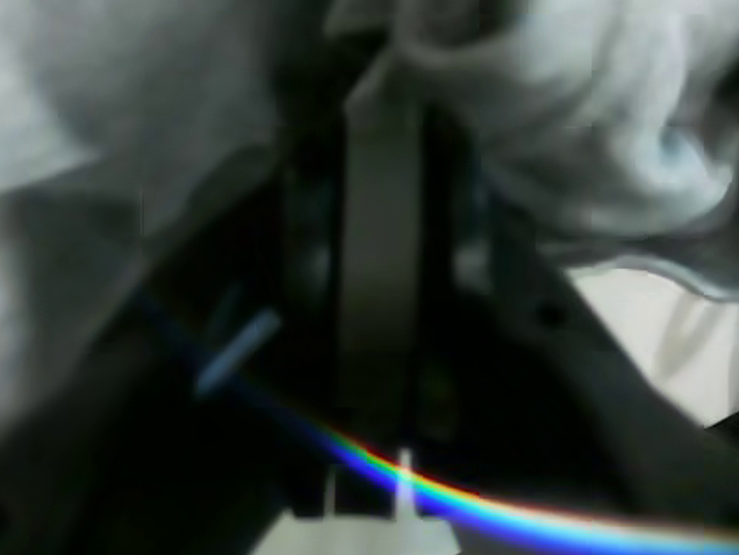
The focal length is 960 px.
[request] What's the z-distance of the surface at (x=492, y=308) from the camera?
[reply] Estimated at 8.9 cm.
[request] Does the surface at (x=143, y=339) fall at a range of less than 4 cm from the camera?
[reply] Nope
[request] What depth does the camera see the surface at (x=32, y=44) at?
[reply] Looks like 14.0 cm.
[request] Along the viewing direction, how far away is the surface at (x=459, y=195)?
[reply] Close to 9.8 cm.
